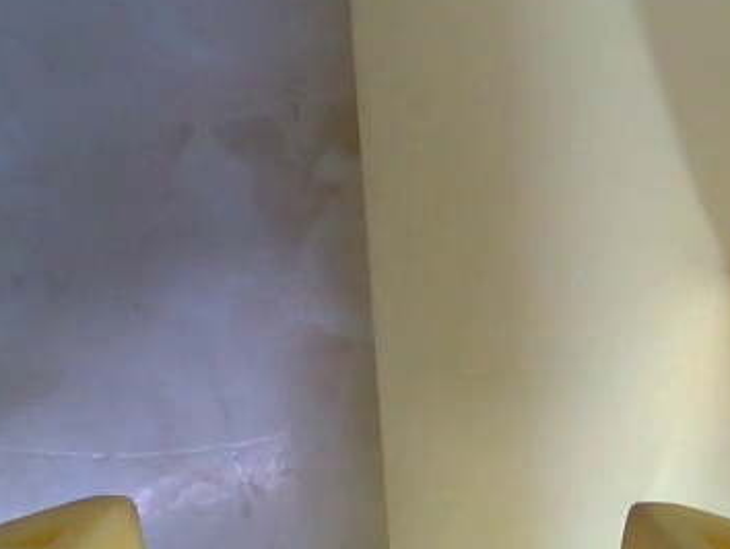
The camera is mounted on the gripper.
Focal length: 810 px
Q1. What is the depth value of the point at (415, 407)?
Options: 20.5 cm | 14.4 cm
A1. 14.4 cm

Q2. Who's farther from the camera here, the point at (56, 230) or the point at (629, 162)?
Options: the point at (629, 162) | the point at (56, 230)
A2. the point at (629, 162)

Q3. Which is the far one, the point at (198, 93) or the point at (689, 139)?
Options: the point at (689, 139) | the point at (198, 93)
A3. the point at (689, 139)

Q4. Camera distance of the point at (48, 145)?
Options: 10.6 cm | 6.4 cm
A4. 10.6 cm

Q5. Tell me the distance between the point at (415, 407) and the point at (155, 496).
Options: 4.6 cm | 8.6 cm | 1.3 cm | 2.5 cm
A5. 4.6 cm

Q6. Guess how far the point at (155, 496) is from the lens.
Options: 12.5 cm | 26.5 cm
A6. 12.5 cm

